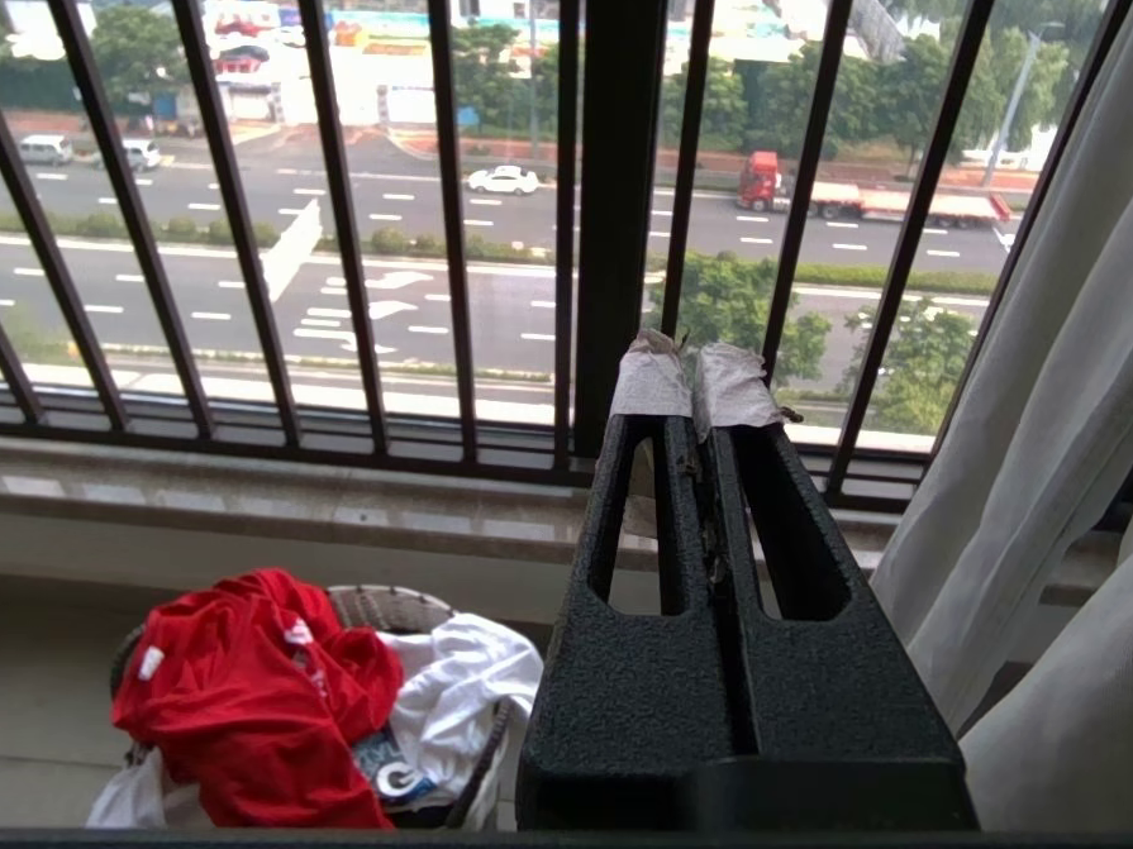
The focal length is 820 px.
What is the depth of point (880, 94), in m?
0.834
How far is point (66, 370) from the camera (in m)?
1.164
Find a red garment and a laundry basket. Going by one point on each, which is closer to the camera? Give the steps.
Red garment: pixel (275, 682), depth ≈ 80.8 cm
Laundry basket: pixel (393, 610), depth ≈ 96.4 cm
Compare the depths: 80.8 < 96.4
Closer: red garment
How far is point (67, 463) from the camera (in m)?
1.173
